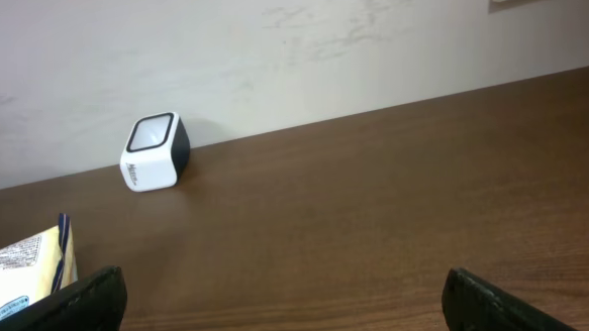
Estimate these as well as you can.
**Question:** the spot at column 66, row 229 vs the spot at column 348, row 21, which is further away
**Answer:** spot at column 348, row 21

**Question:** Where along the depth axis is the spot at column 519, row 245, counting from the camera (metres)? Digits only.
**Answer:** 0.292

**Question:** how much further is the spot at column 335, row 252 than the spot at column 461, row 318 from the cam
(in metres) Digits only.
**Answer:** 0.243

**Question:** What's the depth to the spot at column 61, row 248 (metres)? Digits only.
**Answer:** 0.332

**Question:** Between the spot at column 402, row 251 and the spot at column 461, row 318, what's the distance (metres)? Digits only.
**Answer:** 0.238

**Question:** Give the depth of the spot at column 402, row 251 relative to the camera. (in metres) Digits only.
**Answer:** 0.314

